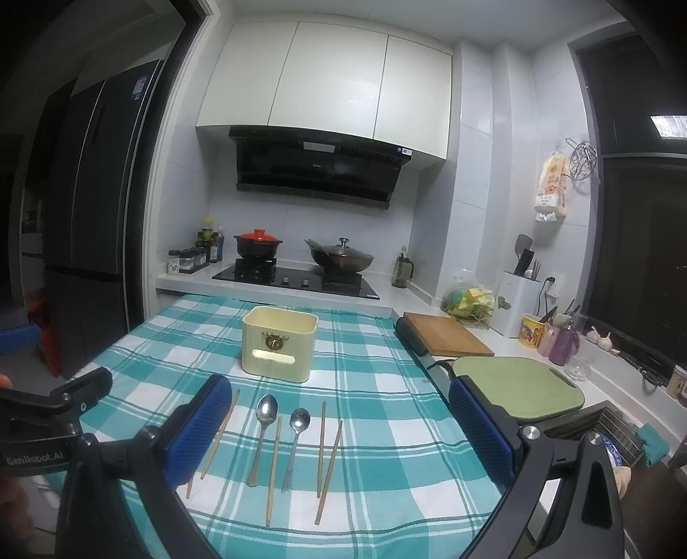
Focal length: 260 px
> I want to know how far the spot at pixel [295, 98] is from the camera.
Approx. 0.961 m
> I want to know how far the spot at pixel [271, 382] is from the camera.
Approx. 0.546 m
> I want to know how far the green cutting board at pixel [520, 383] is from the camera.
Approx. 0.514 m
> I want to know how far the spot at pixel [239, 473] is from the camera.
Approx. 0.299 m
> I want to know how far the spot at pixel [205, 204] is from the camera.
Approx. 1.340 m
